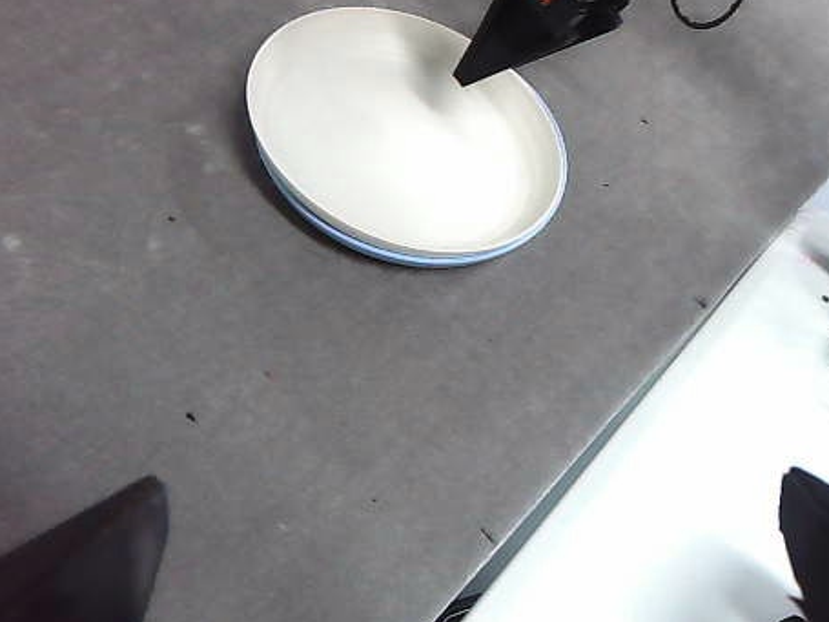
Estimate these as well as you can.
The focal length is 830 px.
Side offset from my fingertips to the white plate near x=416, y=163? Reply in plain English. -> About 1.6 in to the left, I think.
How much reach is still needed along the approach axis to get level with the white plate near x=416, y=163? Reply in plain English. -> 16.8 in.
